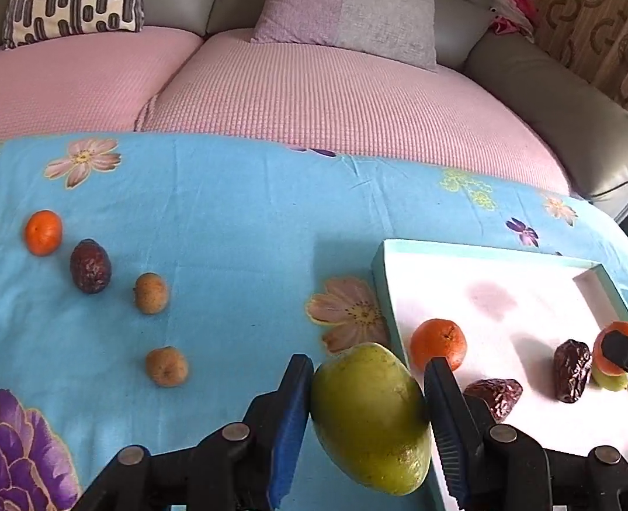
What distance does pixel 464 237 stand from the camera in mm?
334

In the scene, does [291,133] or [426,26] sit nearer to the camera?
[291,133]

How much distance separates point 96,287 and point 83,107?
1.090ft

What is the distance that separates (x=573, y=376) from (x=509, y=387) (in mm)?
74

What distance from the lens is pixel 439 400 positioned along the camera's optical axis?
0.303 feet

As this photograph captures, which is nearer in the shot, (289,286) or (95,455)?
(95,455)

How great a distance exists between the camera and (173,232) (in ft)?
0.880

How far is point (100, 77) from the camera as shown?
0.440m

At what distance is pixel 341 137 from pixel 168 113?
23.2 cm

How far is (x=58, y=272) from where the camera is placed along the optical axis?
0.223 m

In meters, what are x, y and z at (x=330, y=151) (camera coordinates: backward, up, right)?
(-0.420, 0.126, 0.018)

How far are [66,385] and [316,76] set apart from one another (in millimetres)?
522

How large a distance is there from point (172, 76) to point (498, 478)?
0.706 metres

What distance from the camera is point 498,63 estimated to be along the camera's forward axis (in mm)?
757

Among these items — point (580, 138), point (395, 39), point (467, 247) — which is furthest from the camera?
point (395, 39)

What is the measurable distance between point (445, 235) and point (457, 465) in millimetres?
285

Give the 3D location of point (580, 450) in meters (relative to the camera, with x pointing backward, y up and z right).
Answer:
(-0.194, -0.156, 0.206)

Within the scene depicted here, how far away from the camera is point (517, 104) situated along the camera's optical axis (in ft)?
2.232

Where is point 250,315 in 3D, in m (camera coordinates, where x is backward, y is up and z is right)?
(-0.237, -0.040, -0.043)

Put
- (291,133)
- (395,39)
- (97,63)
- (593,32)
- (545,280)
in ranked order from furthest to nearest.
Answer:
(593,32) → (395,39) → (97,63) → (291,133) → (545,280)

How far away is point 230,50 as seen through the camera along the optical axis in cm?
57.2

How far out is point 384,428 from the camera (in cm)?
9.5

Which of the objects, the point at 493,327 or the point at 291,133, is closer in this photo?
the point at 493,327
